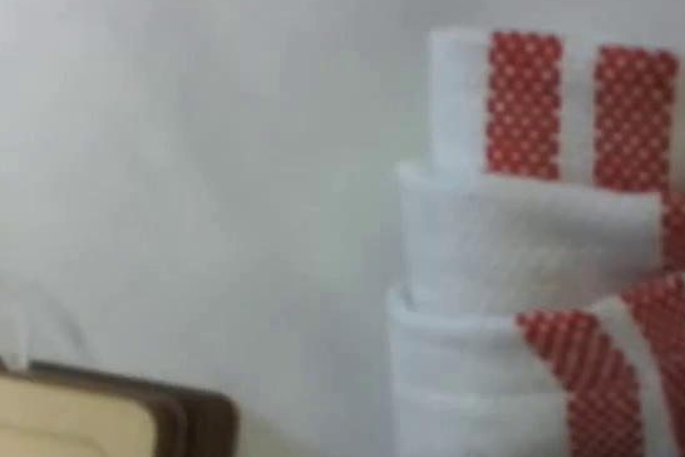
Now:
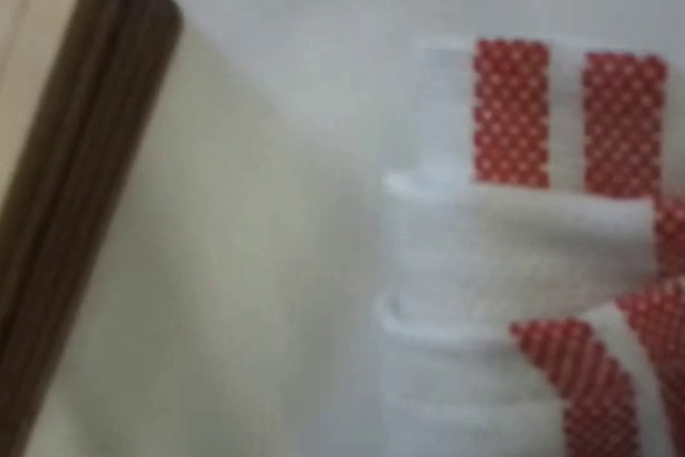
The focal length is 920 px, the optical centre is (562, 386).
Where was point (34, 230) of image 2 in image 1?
out of view
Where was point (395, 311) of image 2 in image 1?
moved
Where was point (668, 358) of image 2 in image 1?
moved
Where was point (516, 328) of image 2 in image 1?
moved
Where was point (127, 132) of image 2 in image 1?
out of view
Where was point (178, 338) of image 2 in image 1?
out of view
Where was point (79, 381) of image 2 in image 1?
out of view
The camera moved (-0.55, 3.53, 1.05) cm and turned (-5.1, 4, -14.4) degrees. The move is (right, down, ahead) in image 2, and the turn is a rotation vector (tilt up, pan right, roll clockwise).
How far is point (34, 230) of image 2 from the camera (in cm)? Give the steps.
In image 1: out of view, so can't triangulate
Depth by eye ≈ 14.0 cm
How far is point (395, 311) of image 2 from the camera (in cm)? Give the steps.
In image 1: it moved, so can't triangulate
Depth by eye ≈ 13.3 cm
